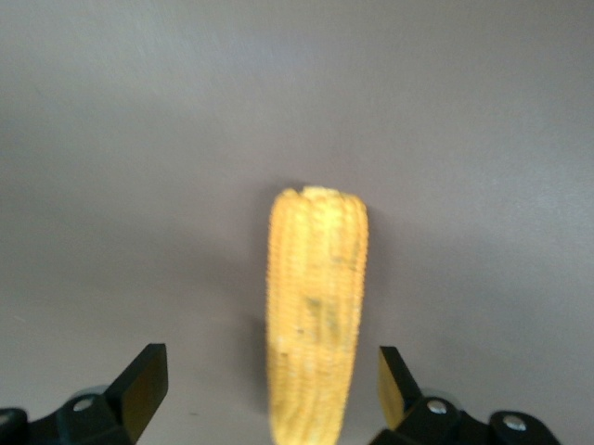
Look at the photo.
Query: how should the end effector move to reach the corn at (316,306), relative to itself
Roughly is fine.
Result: Right 2 cm, up 2 cm, forward 1 cm.
